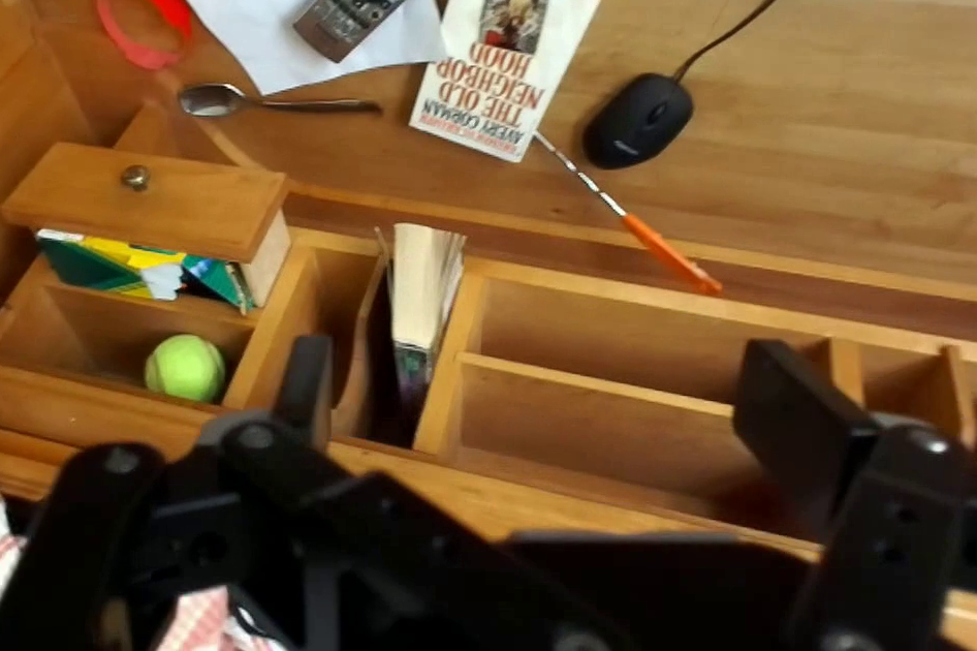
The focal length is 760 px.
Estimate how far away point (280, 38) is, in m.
0.67
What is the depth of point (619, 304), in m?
0.59
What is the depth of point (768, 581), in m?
0.09
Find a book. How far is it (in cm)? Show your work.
Pixel: (522, 6)
Edge pixels: (442, 31), (562, 75)
Size in the image = √((562 - 442)² + (75 - 31)²) = 128 px
Physical size ≈ 10.2 cm
Depth = focal length × physical size / size in the image = 760 × 10.2 / 128 = 60.6 cm
